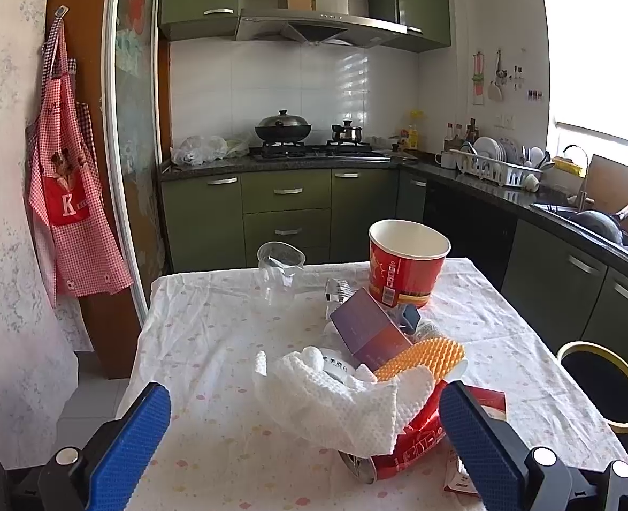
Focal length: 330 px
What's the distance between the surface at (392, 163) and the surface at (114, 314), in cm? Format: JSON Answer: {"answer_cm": 153.6}
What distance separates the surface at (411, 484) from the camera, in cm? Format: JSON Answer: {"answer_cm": 23.3}
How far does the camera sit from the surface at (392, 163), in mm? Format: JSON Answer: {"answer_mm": 1738}
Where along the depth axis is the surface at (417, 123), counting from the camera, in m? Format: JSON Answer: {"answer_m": 2.200}
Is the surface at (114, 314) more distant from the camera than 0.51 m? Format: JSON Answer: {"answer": true}
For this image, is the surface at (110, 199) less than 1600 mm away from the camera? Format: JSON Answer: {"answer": true}
